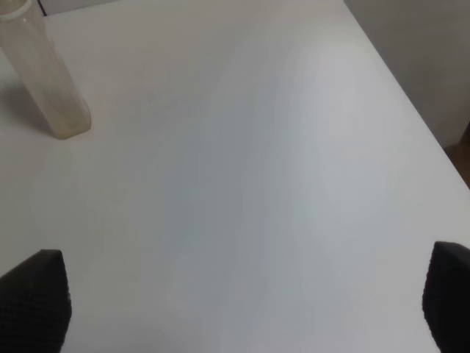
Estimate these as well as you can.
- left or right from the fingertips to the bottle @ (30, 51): Left.
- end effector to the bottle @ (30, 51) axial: 32.2 centimetres.
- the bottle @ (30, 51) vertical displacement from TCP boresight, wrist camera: 2.6 centimetres up.
